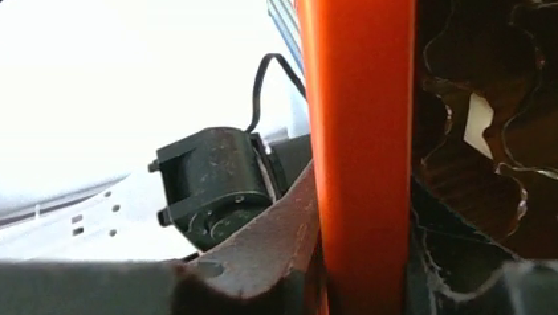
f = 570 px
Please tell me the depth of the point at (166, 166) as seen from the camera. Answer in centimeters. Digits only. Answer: 44.9
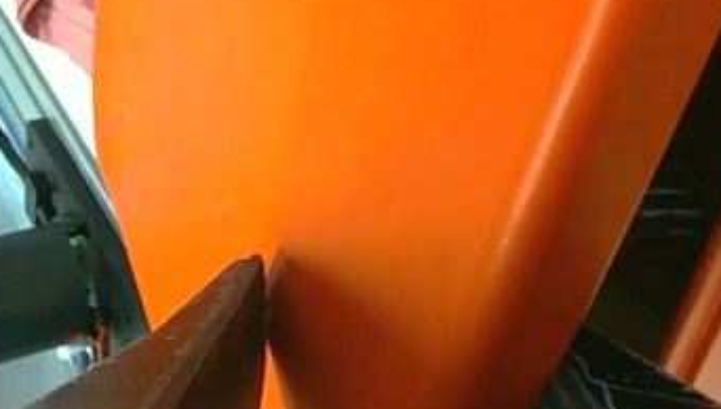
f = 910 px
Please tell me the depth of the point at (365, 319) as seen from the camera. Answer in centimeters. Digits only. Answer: 11.5
